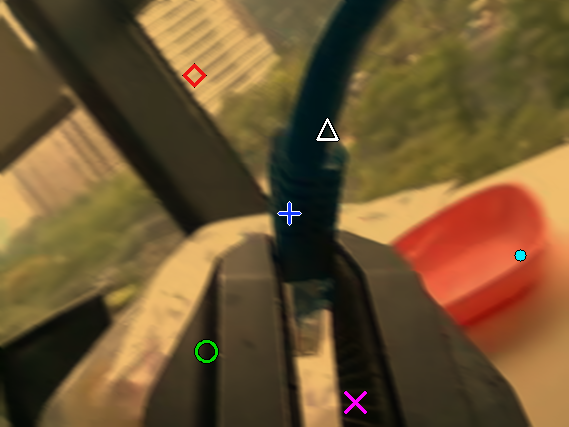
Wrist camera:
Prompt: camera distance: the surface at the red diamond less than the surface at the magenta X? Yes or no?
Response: no

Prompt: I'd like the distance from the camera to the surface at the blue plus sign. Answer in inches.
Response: In this image, the depth of the surface at the blue plus sign is roughly 3.6 inches.

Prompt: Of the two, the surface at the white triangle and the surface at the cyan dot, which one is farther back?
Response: Of the surface at the white triangle and the surface at the cyan dot, the more distant from the viewpoint is the surface at the cyan dot.

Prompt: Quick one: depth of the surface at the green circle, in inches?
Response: Relative to the camera, the surface at the green circle sits at a depth of 2.8 inches.

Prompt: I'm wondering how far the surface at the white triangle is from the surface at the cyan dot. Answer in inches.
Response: Measured point to point, the surface at the cyan dot and the surface at the white triangle are 16.3 inches apart.

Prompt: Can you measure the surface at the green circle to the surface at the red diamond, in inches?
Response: A string stretched from the surface at the green circle to the surface at the red diamond would measure 49.4 inches.

